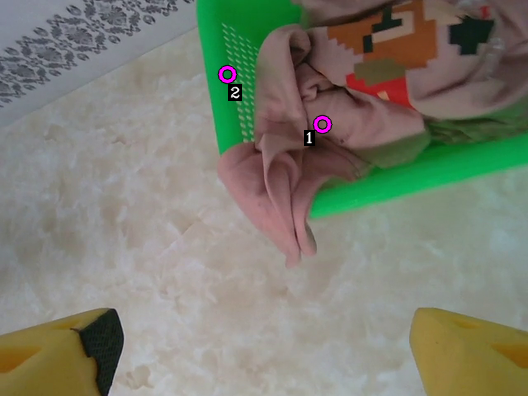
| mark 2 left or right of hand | Left |
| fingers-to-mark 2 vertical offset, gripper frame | Up by 0.05 m |
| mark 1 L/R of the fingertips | Right |
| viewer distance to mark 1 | 0.27 m |
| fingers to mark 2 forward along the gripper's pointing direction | 0.23 m |
